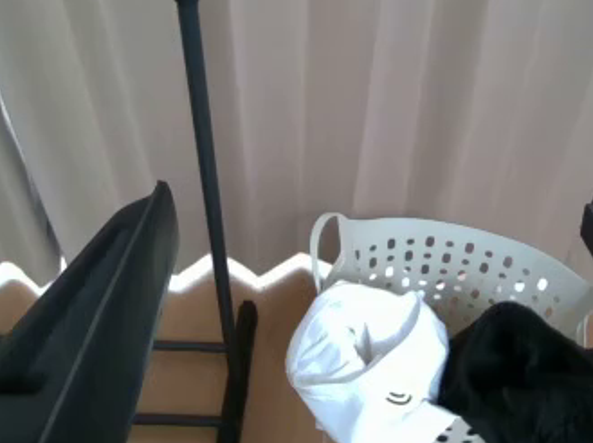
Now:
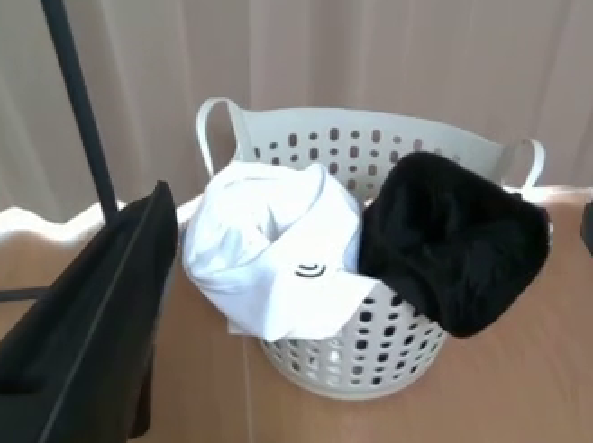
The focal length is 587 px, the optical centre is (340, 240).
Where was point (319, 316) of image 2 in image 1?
[401, 440]
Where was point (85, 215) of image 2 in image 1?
[196, 266]
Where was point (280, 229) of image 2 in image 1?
[373, 350]
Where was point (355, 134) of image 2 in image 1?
[450, 243]
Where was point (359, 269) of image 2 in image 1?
[441, 397]
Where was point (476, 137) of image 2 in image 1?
[563, 267]
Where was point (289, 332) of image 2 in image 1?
out of view
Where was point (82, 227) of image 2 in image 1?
[192, 278]
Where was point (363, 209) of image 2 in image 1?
[451, 340]
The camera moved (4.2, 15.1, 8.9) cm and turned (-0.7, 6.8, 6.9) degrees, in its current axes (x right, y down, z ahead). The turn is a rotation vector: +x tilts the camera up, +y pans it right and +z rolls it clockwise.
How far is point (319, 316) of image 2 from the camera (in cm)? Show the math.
Match in image 1: (401, 440)
Lens distortion: small
Corrected for the turn = (401, 440) rotated by (0.7, -6.8, -6.9) degrees = (354, 426)
Shift in y = 426 - 316 = 110 px
Pixels from centre = 426 - 240 = 186 px
Depth = (focal length · move down - pixels from centre · move ahead) / shift = (587 · 15.1 - 186 · 8.9) / 110 = (8863.7 - 1655.4) / 110 = 7208.3 / 110 = 65.5 cm
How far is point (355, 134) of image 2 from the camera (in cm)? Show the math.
Match in image 1: (450, 243)
Lens distortion: small
Corrected for the turn = (450, 243) rotated by (0.7, -6.8, -6.9) degrees = (378, 227)
Shift in y = 227 - 134 = 93 px
Pixels from centre = 227 - 240 = -13 px
Depth = (focal length · move down - pixels from centre · move ahead) / shift = (587 · 15.1 - (-13) · 8.9) / 93 = (8863.7 - (-115.7)) / 93 = 8979.4 / 93 = 96.6 cm
